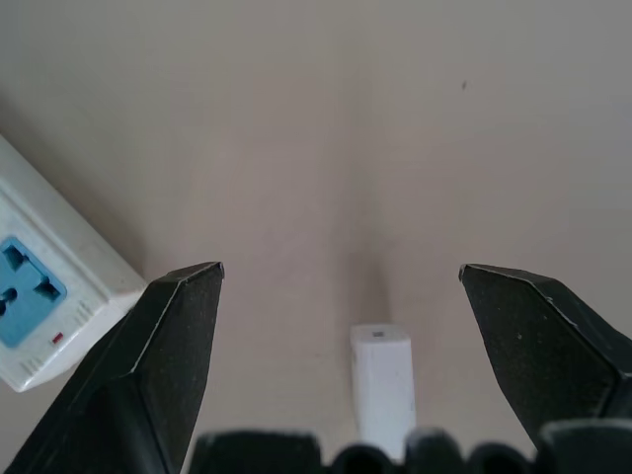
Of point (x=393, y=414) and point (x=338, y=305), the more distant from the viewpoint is point (x=338, y=305).
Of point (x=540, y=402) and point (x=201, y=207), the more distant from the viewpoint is point (x=201, y=207).
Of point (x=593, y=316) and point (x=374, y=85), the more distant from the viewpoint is point (x=374, y=85).
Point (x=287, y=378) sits 19 cm from the camera.
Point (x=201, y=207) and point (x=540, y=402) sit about 16 cm from each other.
